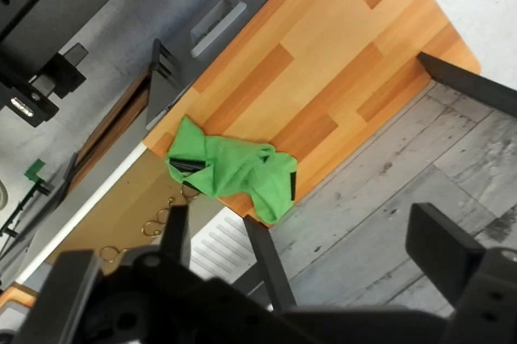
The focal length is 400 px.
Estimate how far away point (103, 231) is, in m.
0.647
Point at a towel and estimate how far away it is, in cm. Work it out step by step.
Position in the image: (236, 164)
Endpoints: (174, 139), (294, 197)
Size in the image = √((294 − 174)² + (197 − 139)²) = 133 px
Real size ≈ 18.9 cm
Depth = focal length × real size ÷ size in the image = 400 × 18.9 ÷ 133 = 56.8 cm
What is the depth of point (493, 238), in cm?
34.9
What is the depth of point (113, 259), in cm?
67.6
